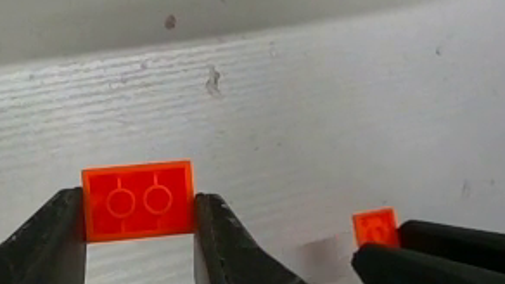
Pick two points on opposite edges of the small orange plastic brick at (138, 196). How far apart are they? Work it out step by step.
True span ≈ 1.6 cm
Edge pixels: (135, 165), (142, 237)
Apparent span = √((142 − 135)² + (237 − 165)²) = 72 px
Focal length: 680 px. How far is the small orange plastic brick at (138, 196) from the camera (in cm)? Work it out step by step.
Depth = focal length × true span ÷ apparent span = 680 × 1.6 ÷ 72 = 15.1 cm
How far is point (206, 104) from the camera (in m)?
0.248
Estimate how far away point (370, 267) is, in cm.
21.8
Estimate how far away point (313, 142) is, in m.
0.261
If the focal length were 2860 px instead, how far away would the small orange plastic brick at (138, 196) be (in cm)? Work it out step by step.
Depth = focal length × true span ÷ apparent span = 2860 × 1.6 ÷ 72 = 63.6 cm
